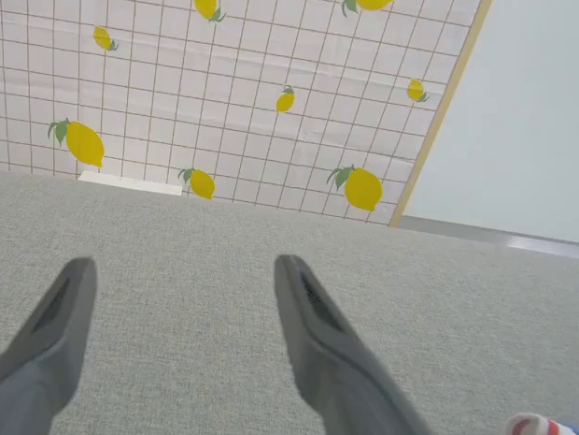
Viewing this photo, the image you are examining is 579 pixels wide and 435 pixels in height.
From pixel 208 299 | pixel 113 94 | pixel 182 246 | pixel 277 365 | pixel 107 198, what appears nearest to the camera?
pixel 277 365

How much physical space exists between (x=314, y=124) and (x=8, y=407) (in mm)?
917

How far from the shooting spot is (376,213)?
3.449ft

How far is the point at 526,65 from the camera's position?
1145 mm

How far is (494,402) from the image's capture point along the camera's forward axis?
288 mm

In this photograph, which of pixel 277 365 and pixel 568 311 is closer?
pixel 277 365

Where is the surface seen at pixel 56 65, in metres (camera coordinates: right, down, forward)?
(-0.440, -0.297, 0.810)

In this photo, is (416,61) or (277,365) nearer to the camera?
(277,365)

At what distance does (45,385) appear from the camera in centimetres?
6.8

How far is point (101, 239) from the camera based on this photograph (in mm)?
332

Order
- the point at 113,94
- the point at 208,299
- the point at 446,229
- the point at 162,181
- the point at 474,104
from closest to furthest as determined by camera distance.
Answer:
the point at 208,299
the point at 113,94
the point at 162,181
the point at 474,104
the point at 446,229

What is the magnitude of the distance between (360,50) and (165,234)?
654 millimetres

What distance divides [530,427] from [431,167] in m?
1.043

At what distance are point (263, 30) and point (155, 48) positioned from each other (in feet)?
0.652

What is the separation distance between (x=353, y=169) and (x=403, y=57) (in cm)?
22.4

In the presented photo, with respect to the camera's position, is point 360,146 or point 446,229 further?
point 446,229

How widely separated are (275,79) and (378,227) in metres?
0.501

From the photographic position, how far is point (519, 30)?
1.105 meters

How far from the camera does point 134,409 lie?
211mm

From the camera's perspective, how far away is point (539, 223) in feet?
4.445

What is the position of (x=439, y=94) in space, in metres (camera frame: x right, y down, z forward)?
(0.268, -0.229, 0.956)

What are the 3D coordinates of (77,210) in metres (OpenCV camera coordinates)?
(-0.180, -0.007, 0.365)

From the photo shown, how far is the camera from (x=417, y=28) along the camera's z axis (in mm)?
892
